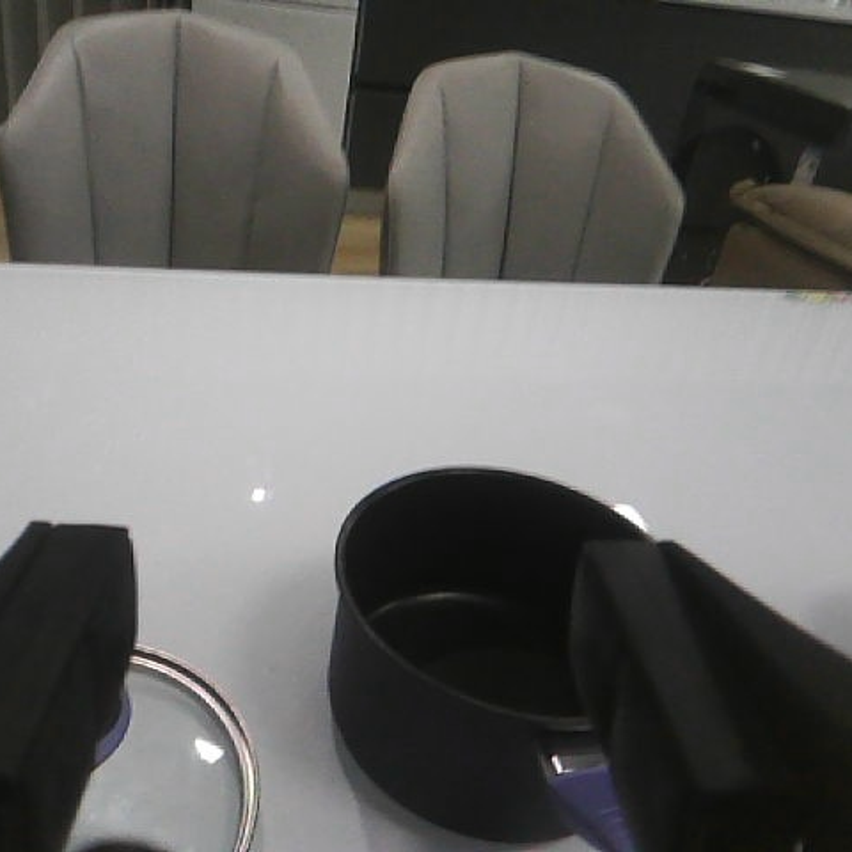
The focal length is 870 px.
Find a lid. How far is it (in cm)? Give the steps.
Location: (176, 788)
Endpoints: (114, 751), (258, 801)
Span in pixels = sqrt((258 - 114)^2 + (801 - 751)^2) = 152 px
Physical span: about 7.1 cm
Distance = focal length * physical span / span in pixels = 870 * 7.1 / 152 = 40.6 cm
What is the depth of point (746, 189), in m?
1.794
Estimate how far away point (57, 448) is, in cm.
59.5
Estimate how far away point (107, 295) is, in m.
0.811
